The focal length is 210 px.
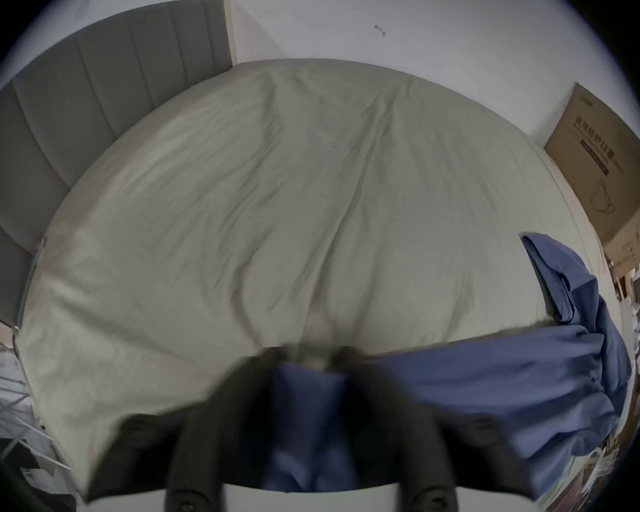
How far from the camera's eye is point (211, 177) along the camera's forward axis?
0.541 ft

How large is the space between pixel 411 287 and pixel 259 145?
193 mm

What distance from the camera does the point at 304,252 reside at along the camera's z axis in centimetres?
13.1

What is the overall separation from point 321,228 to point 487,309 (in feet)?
0.449

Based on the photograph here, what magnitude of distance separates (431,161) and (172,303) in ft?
0.897

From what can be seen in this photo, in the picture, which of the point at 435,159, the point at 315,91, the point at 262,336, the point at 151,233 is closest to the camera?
the point at 262,336

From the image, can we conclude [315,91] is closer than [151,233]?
No

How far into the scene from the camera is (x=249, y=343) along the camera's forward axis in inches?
3.99

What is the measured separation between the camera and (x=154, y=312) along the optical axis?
0.340ft

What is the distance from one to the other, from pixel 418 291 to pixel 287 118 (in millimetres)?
248

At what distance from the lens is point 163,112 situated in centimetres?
29.2

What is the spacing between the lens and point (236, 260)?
12.5 cm

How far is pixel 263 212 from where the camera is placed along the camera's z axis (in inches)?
5.71

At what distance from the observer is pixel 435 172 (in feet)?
0.609

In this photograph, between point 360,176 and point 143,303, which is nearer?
point 143,303

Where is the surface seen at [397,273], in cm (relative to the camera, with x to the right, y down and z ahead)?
(5.0, 1.1, 12.7)

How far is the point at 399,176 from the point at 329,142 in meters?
0.080

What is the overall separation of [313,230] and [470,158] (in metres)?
0.258

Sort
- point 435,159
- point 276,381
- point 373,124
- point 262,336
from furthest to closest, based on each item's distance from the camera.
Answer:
point 373,124
point 435,159
point 262,336
point 276,381

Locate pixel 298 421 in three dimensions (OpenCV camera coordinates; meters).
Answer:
(-0.009, 0.074, 0.072)

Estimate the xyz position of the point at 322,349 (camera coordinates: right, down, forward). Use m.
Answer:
(0.002, 0.050, 0.103)

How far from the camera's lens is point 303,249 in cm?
13.1

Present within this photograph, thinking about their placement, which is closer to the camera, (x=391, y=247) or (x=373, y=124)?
(x=391, y=247)
